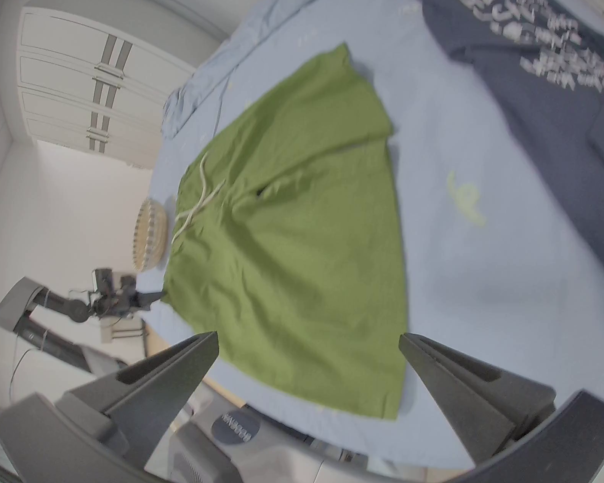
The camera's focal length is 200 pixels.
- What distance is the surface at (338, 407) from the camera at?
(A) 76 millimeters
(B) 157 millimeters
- B
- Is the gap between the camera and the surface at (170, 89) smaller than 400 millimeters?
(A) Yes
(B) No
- B
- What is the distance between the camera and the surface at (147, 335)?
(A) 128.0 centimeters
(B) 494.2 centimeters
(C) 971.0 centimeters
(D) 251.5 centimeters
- D
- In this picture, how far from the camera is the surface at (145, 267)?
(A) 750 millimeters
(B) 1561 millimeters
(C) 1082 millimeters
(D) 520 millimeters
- D
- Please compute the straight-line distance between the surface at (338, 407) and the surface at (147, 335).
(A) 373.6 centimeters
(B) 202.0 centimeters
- A
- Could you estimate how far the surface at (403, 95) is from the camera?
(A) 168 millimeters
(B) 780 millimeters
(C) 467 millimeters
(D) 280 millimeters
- A
